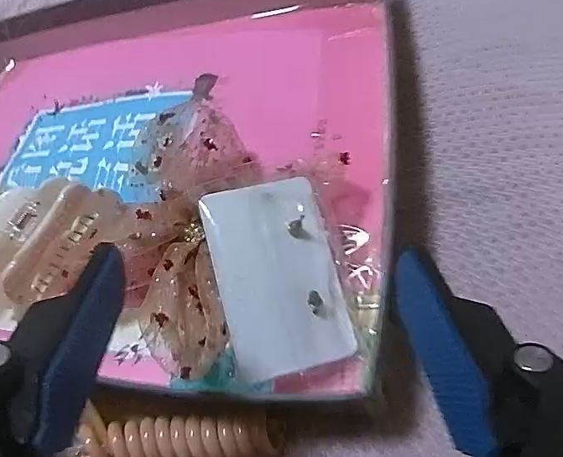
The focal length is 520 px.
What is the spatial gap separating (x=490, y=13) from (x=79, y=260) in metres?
0.225

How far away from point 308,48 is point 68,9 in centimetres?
17.3

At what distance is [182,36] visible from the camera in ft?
0.973

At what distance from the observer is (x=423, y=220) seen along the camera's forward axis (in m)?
0.191

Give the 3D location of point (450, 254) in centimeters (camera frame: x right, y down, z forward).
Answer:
(6.1, 1.1, 18.2)

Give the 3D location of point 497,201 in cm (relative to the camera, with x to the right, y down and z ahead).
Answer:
(8.3, -0.8, 18.5)

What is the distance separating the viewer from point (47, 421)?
7.1cm

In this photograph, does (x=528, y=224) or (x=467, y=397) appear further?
(x=528, y=224)

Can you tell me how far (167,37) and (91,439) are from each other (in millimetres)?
240

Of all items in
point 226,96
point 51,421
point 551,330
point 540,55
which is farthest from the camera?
point 226,96

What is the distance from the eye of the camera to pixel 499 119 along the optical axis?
0.201 m

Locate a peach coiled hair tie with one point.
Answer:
[182,439]

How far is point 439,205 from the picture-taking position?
0.192 m

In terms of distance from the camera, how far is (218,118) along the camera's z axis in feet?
0.671

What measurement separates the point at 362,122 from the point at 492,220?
0.250 feet

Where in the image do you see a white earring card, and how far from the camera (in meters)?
(278,280), 0.170 meters

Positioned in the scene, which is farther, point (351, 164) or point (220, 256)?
point (351, 164)

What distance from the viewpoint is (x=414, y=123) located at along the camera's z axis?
0.213 metres

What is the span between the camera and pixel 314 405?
0.141m
